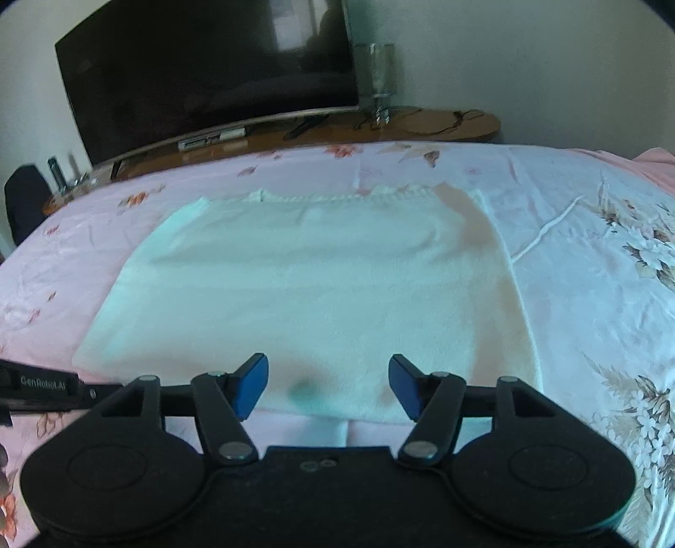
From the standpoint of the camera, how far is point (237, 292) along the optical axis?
0.863 ft

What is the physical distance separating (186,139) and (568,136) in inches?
60.53

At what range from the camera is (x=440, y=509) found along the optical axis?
0.04 metres

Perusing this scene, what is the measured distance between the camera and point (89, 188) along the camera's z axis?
1.05 m

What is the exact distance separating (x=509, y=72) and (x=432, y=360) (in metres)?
1.25

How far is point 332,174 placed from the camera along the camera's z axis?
17.31 inches

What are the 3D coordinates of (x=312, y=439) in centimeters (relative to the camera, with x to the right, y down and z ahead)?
(-0.9, 8.7, 16.3)

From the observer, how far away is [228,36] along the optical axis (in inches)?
28.07

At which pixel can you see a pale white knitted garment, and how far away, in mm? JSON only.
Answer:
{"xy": [304, 290], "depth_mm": 255}

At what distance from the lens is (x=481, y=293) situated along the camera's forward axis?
223 millimetres

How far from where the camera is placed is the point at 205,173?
525 millimetres

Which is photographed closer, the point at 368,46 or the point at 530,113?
the point at 368,46

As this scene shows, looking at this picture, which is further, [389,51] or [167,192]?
[389,51]

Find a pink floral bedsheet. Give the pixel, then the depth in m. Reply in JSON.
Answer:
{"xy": [591, 235], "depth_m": 0.273}

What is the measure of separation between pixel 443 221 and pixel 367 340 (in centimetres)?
16.0

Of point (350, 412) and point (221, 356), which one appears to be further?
point (221, 356)

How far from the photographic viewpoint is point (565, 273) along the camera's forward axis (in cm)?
23.8

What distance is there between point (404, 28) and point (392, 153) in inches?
31.68

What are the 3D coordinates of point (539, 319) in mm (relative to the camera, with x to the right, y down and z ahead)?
(165, 26, 206)
